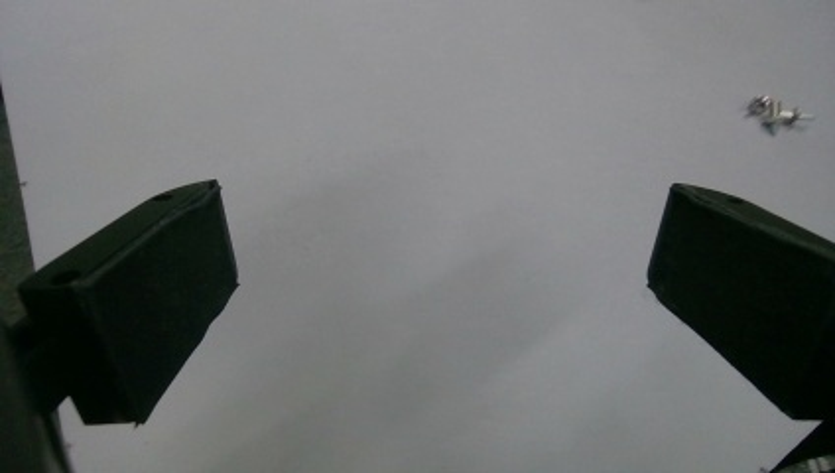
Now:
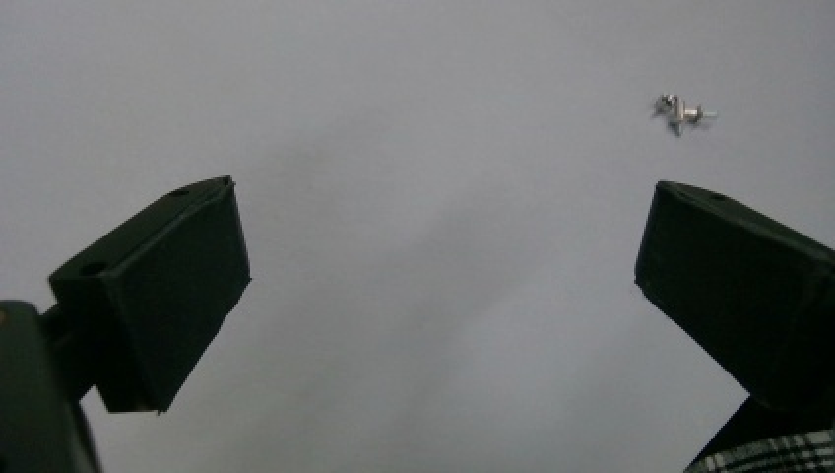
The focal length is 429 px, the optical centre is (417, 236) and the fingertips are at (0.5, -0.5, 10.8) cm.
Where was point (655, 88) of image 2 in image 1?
[748, 92]
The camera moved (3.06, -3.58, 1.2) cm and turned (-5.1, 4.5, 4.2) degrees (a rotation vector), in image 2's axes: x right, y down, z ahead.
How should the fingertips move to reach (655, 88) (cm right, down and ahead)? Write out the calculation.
Same point in image 1: (748, 92)
Lens distortion: small
With the camera's turn undone = (748, 92) rotated by (5.1, -4.5, -4.2) degrees = (695, 35)
Parallax in y = 35 − 88 = -53 px
Pixels from centre = 35 − 236 = -201 px
Depth = (focal length × move down − pixels from centre × move ahead) / parallax = (429 × (-3.58) − (-201) × 1.2) / (-53) = (-1535.82 − (-241.2)) / (-53) = -1294.62 / (-53) = 24.4 cm
Right of the camera ≈ 13.6 cm
Down from the camera ≈ -8.6 cm
Offset = (right, down, depth) − fingertips = (13.6, -8.6, 24.4) − (0.5, -0.5, 10.8) = (13.1, -8.1, 13.6) cm
Between the fingers? no
